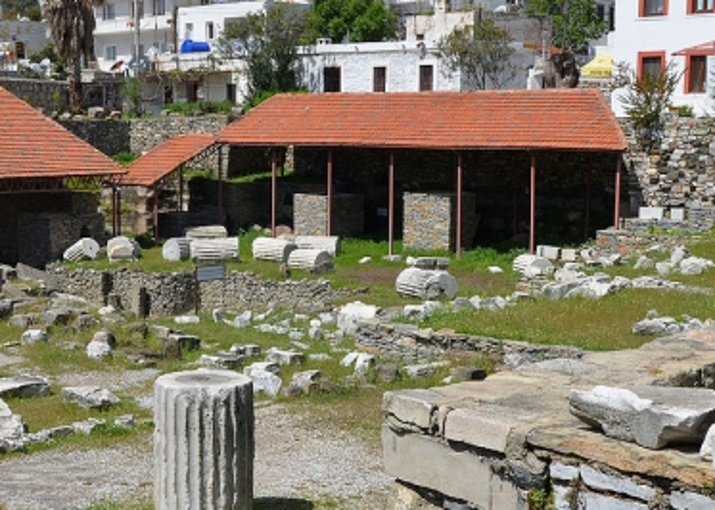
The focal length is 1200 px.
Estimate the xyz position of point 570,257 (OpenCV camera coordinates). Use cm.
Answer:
(476, 8, 2758)

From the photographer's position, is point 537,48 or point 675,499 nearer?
point 675,499

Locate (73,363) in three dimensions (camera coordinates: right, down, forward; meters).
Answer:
(-4.57, 1.74, 19.06)

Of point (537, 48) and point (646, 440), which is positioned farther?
point (537, 48)

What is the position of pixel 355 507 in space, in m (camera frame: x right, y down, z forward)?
(-0.02, 2.50, 11.82)

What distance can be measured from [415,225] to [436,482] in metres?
26.3

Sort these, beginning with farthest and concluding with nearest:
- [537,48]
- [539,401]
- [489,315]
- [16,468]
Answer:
1. [537,48]
2. [489,315]
3. [16,468]
4. [539,401]

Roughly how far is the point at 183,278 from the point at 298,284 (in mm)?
3096

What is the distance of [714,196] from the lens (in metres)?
30.6

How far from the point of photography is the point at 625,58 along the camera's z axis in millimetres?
38701

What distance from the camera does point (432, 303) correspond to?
22630 millimetres

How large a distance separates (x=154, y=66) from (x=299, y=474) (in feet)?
159

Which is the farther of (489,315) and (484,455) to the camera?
(489,315)

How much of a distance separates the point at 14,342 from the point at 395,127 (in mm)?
15249

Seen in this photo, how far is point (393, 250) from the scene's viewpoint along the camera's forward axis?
104 feet

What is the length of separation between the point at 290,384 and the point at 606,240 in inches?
511

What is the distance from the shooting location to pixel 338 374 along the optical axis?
1812 centimetres

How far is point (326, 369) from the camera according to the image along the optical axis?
18637 mm

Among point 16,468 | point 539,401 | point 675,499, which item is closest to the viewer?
point 675,499

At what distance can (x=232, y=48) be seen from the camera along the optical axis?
55692mm

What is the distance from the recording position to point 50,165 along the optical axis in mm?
33130

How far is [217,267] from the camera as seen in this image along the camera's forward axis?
28578 mm

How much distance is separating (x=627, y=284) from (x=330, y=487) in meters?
10.7
